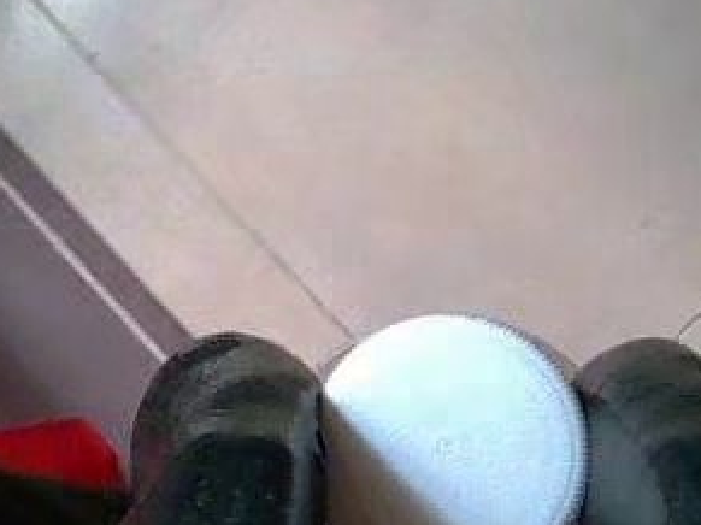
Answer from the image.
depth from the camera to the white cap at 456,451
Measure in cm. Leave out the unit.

8.7

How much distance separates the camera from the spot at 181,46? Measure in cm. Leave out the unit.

71.7

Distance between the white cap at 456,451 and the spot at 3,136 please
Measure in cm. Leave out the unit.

73.3

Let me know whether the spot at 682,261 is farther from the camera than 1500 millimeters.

no

